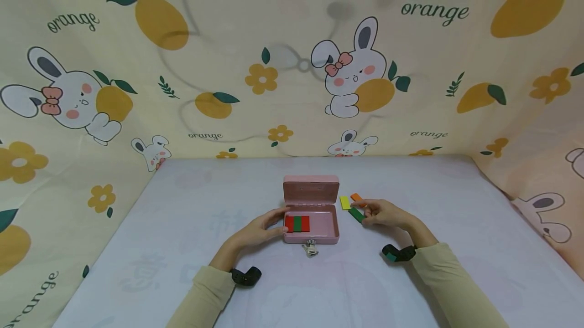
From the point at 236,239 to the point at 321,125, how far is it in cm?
37.2

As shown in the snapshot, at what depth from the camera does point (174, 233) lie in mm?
530

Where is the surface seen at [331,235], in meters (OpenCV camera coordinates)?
(0.106, 0.188, 0.514)

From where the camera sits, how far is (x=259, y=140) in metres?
0.65

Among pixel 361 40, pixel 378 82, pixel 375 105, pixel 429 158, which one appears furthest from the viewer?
pixel 429 158

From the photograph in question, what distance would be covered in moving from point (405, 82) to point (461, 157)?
0.40m

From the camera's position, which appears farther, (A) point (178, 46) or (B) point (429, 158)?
(B) point (429, 158)

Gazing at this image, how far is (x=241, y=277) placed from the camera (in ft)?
1.36

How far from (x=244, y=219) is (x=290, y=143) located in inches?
10.66

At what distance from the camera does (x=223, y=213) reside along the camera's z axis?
22.27 inches

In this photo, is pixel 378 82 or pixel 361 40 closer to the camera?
pixel 361 40

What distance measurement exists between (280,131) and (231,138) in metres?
0.15

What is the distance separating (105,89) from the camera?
0.48 m

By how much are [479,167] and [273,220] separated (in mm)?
623

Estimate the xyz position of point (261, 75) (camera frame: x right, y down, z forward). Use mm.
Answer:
(-53, -204, 453)

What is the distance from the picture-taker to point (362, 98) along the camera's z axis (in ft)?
1.64

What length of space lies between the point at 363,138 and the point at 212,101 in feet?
1.38

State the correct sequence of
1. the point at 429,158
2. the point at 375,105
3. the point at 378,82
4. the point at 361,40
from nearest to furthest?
the point at 361,40 < the point at 378,82 < the point at 375,105 < the point at 429,158

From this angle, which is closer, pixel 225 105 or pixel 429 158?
pixel 225 105

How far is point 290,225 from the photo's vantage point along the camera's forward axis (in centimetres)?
52.6

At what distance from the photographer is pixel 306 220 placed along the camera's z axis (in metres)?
0.53

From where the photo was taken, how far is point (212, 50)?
41.3 cm

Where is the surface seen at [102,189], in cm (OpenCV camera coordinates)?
(-42.0, 6.5, 49.7)
